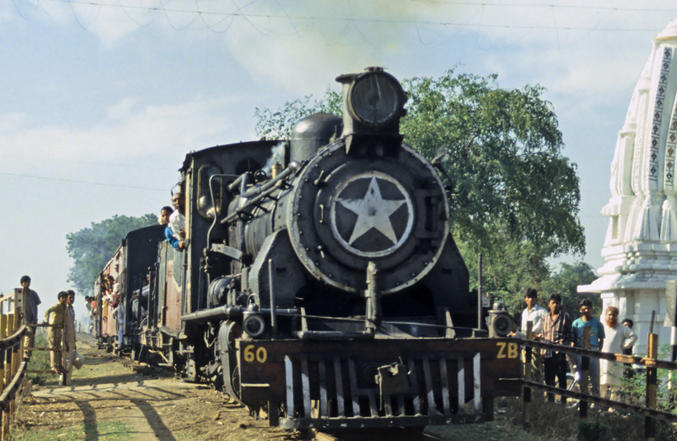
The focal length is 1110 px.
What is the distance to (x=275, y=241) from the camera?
11499mm

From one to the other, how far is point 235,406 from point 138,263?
1126 cm

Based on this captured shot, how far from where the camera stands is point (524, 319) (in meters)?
16.6

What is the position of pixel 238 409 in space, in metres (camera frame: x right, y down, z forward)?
(-1.30, 2.47, 14.73)

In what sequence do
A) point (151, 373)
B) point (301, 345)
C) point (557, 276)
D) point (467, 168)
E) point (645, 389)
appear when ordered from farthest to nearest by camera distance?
point (557, 276) > point (467, 168) > point (151, 373) > point (645, 389) > point (301, 345)

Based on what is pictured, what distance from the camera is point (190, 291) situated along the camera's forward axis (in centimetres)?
1428

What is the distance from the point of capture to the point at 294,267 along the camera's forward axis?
11.6 m

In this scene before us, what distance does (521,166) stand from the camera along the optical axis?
1343 inches

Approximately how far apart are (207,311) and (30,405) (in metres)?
5.11

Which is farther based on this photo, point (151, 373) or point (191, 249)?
point (151, 373)

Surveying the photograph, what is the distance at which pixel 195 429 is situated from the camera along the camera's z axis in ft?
43.0

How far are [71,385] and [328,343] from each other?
11086 mm

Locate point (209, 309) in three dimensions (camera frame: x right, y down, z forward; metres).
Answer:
(-1.45, 1.00, 12.73)

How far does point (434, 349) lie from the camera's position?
10.8 metres

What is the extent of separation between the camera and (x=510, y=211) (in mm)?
34444

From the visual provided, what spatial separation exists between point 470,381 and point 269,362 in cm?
202

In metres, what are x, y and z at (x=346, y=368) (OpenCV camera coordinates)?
(0.09, 1.45, 10.90)

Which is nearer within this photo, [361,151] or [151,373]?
[361,151]

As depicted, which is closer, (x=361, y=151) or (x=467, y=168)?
(x=361, y=151)

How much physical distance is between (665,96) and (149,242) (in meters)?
13.9

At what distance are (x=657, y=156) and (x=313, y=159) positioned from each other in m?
19.5

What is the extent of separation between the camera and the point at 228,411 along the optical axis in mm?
14518

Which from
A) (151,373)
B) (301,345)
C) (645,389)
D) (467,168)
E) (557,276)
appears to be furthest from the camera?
(557,276)
